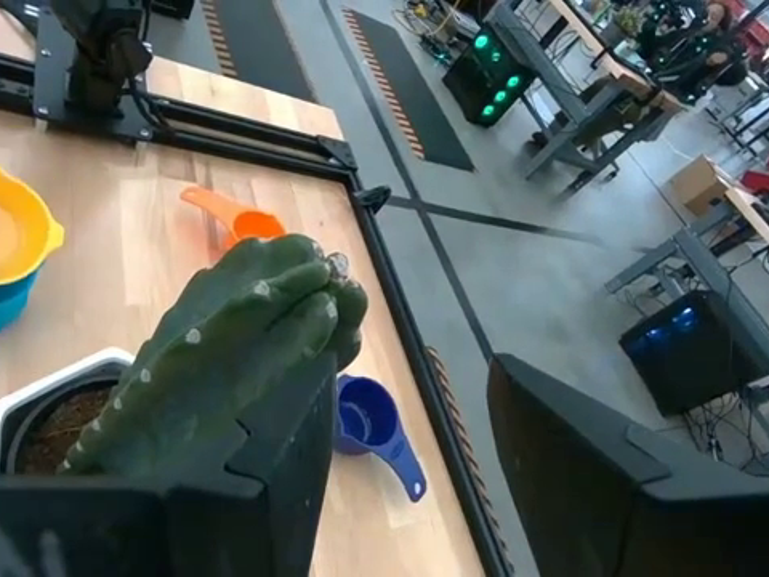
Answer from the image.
Under 100 mm from my fingertips to the cactus @ <269, 310>? Return JSON.

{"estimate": true}

alignment move for the pot @ <20, 409>? I need it in mm. A rough figure will do. Return JSON. Positive means right and down.

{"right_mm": -201, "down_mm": 110}

How far forward until the jaws are level with the pot @ <20, 409>? I need it in mm. A rough figure will do. Return JSON.

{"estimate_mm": 148}

